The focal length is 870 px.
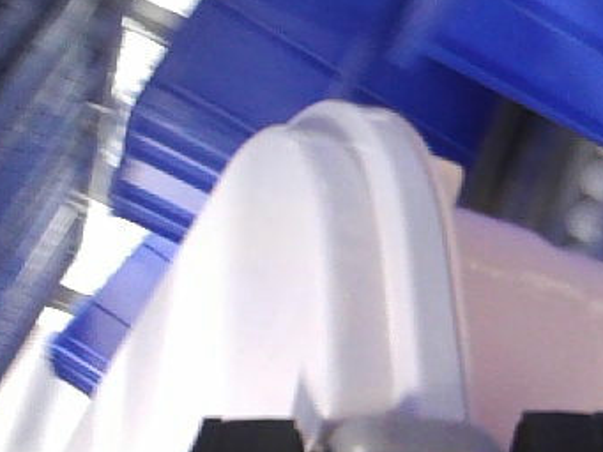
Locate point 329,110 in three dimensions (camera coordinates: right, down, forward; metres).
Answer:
(0.006, -0.023, 0.173)

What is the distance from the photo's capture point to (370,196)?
0.143 m

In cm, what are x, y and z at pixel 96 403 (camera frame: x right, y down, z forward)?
(-6.3, 5.5, 28.1)

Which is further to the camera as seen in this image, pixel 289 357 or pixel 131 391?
pixel 131 391

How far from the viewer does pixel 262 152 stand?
0.182 metres

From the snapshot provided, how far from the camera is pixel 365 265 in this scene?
126 millimetres

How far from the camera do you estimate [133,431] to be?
225 millimetres

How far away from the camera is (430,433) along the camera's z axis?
107 millimetres

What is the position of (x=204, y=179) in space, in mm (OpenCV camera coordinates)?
(-89, -43, 823)

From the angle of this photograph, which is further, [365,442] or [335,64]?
[335,64]

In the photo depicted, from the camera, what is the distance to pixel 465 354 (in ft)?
0.380

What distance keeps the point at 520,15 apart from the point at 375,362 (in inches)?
16.17

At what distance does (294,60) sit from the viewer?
808 millimetres

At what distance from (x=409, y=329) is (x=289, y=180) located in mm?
51

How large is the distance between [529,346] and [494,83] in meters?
0.422

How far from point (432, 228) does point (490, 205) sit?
67.2 centimetres

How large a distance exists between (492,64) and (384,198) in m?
0.421

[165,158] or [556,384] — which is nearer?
[556,384]

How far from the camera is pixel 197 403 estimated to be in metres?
0.185

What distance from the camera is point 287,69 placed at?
0.802 meters

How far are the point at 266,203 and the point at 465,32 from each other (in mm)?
383

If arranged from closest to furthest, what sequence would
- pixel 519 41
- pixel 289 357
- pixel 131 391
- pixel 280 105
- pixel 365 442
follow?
pixel 365 442, pixel 289 357, pixel 131 391, pixel 519 41, pixel 280 105

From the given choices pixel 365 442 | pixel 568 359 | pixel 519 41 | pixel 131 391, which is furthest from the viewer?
pixel 519 41
